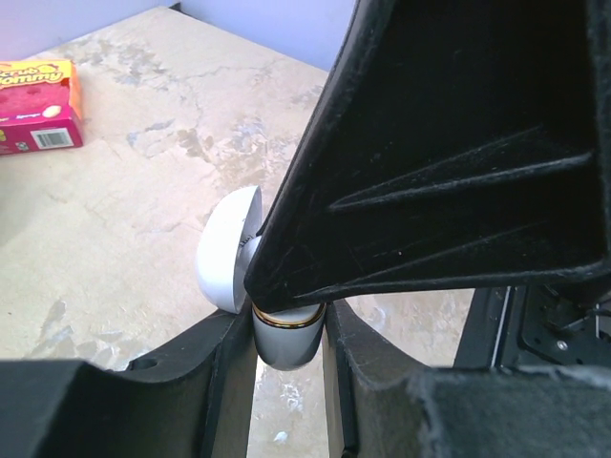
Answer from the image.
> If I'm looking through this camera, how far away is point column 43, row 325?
Around 315 mm.
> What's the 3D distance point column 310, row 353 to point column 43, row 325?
Around 308 mm.
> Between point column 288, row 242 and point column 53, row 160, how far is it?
Around 463 mm.
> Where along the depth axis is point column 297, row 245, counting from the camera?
Around 89 mm.
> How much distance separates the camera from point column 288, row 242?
Around 88 mm.
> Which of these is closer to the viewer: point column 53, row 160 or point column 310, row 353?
Point column 310, row 353.
